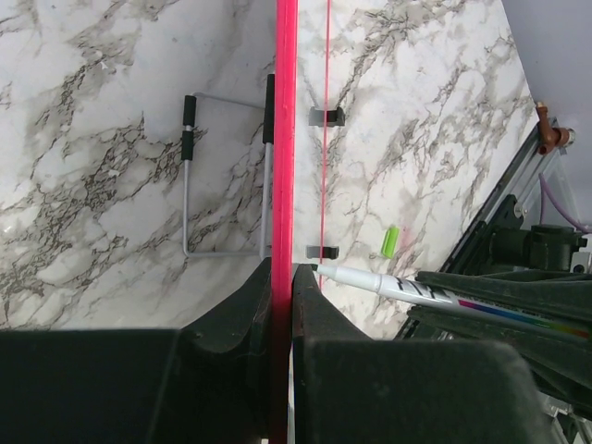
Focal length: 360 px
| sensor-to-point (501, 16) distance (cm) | 60 |
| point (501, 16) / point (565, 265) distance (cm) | 42 |
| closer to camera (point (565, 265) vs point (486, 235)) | point (565, 265) |
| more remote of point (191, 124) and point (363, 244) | point (363, 244) |
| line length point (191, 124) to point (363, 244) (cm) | 26 |
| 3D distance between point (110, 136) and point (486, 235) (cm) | 58 |
